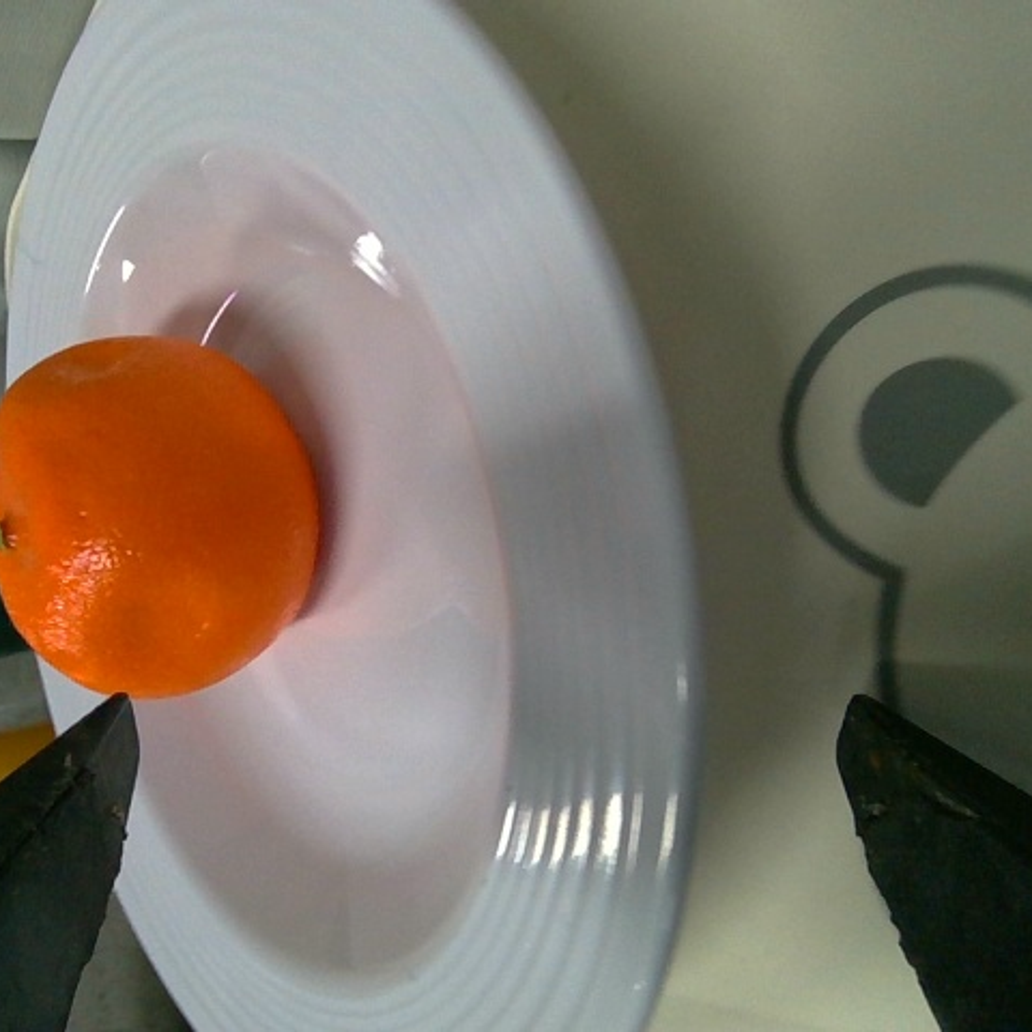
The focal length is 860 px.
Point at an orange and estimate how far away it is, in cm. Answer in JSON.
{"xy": [151, 517], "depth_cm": 15.4}
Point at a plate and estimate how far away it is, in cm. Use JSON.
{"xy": [420, 822], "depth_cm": 16.3}
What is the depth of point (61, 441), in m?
0.157
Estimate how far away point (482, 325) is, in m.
0.113
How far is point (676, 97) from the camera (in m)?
0.110
